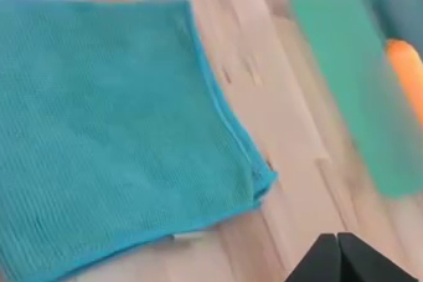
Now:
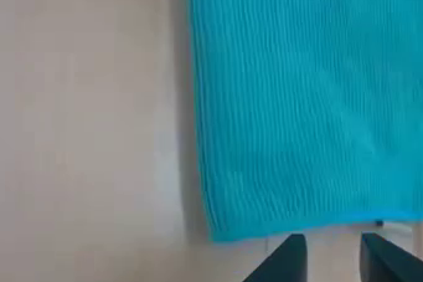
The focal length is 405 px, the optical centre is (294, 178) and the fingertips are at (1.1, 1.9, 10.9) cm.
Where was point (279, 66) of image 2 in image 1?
[41, 147]
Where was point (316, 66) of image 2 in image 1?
[78, 137]
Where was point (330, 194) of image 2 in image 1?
[118, 227]
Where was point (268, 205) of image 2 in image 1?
[56, 253]
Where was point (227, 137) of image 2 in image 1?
[5, 209]
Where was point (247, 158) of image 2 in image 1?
[28, 223]
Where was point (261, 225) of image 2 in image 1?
[52, 269]
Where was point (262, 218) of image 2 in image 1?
[52, 264]
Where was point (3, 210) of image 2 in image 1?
out of view
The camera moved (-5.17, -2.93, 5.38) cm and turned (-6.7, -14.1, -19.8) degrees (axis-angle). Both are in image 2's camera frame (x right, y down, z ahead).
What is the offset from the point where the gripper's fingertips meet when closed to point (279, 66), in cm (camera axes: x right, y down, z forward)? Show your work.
Match in image 1: (41, 147)
Lens distortion: small
Without the rotation = (41, 147) rotated by (6.7, 14.1, 19.8) degrees = (187, 44)
Shift in x = 187 − 279 = -92 px
Pixels from centre = 187 − 294 = -107 px
Depth = (focal length × move right − pixels from centre × move ahead) ÷ shift = (405 × (-5.17) − (-107) × 5.38) ÷ (-92) = (-2093.85 − (-575.66)) ÷ (-92) = -1518.19 ÷ (-92) = 16.5 cm
Right of the camera = (x − centre x) × depth ÷ focal length = (279 − 294) × 16.5 ÷ 405 = -0.6 cm
Down from the camera = (y − centre y) × depth ÷ focal length = (66 − 178) × 16.5 ÷ 405 = -4.6 cm
Offset = (right, down, depth) − fingertips = (-0.6, -4.6, 16.5) − (1.1, 1.9, 10.9) = (-1.7, -6.5, 5.6) cm
Would the fingertips close on that exact spot? no
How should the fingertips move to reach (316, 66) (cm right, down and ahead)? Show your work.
Match in image 1: (78, 137)
Lens distortion: small
Without the rotation = (78, 137) rotated by (6.7, 14.1, 19.8) degrees = (220, 44)
Shift in x = 220 − 316 = -96 px
Pixels from centre = 220 − 294 = -74 px
Depth = (focal length × move right − pixels from centre × move ahead) ÷ shift = (405 × (-5.17) − (-74) × 5.38) ÷ (-96) = (-2093.85 − (-398.12)) ÷ (-96) = -1695.73 ÷ (-96) = 17.7 cm
Right of the camera = (x − centre x) × depth ÷ focal length = (316 − 294) × 17.7 ÷ 405 = 1.0 cm
Down from the camera = (y − centre y) × depth ÷ focal length = (66 − 178) × 17.7 ÷ 405 = -4.9 cm
Offset = (right, down, depth) − fingertips = (1.0, -4.9, 17.7) − (1.1, 1.9, 10.9) = (-0.1, -6.8, 6.8) cm
Would the fingertips close on that exact spot? no
